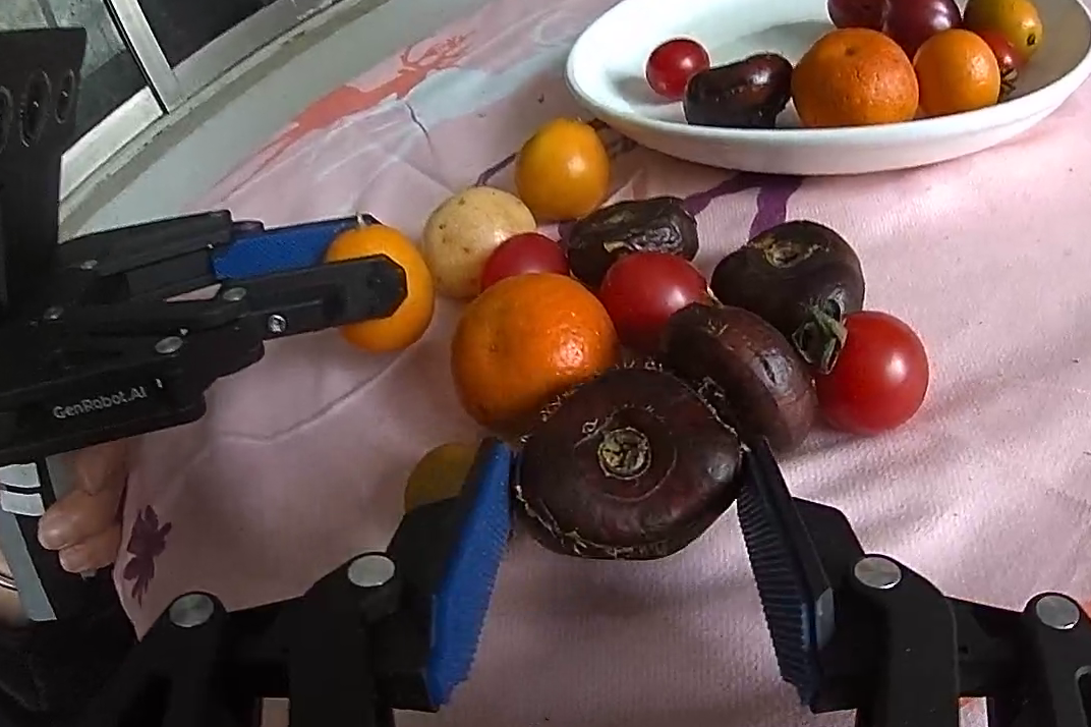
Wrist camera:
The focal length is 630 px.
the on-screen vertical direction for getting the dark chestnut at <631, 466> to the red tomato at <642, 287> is up
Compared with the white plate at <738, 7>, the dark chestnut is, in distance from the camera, closer.
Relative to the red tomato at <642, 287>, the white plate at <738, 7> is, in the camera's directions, 0.06 m to the right, 0.17 m up and 0.18 m forward.
